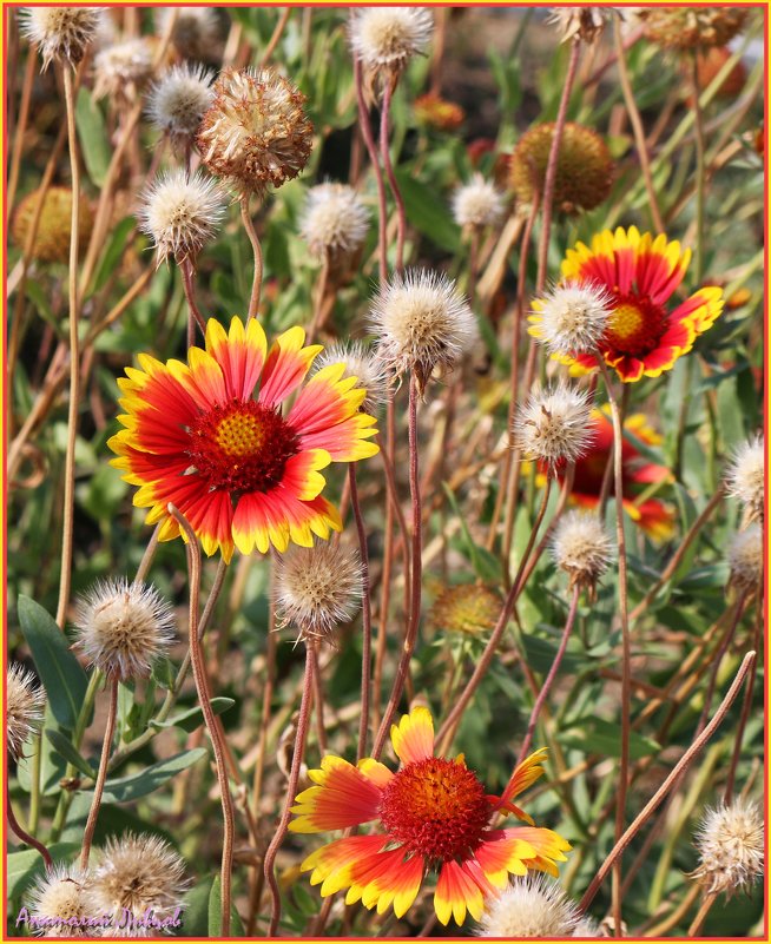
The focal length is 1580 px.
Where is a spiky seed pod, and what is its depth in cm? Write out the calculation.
Location: (255, 130)
Opposite edges: (251, 70), (259, 191)
Size in the image = sqrt((259 - 251)^2 + (191 - 70)^2) = 121 px
Physical size: about 3.0 cm
Distance from the camera = focal length * physical size / size in the image = 1580 * 3.0 / 121 = 39.2 cm
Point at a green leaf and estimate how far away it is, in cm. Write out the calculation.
Location: (53, 662)
Opposite edges: (26, 596), (74, 725)
Size in the image = sqrt((74 - 26)^2 + (725 - 596)^2) = 138 px
Physical size: about 3.6 cm
Distance from the camera = focal length * physical size / size in the image = 1580 * 3.6 / 138 = 41.2 cm
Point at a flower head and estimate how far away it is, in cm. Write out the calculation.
Location: (421, 827)
Opposite edges: (294, 811), (569, 846)
Size in the image = sqrt((569 - 294)^2 + (846 - 811)^2) = 277 px
Physical size: about 6.6 cm
Distance from the camera = focal length * physical size / size in the image = 1580 * 6.6 / 277 = 37.6 cm
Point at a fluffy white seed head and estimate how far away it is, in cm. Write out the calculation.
Location: (422, 324)
Opposite edges: (407, 270), (439, 371)
Size in the image = sqrt((439 - 407)^2 + (371 - 270)^2) = 106 px
Physical size: about 2.5 cm
Distance from the camera = focal length * physical size / size in the image = 1580 * 2.5 / 106 = 37.3 cm
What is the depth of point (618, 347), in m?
0.457
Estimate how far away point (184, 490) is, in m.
0.391
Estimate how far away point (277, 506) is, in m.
0.381
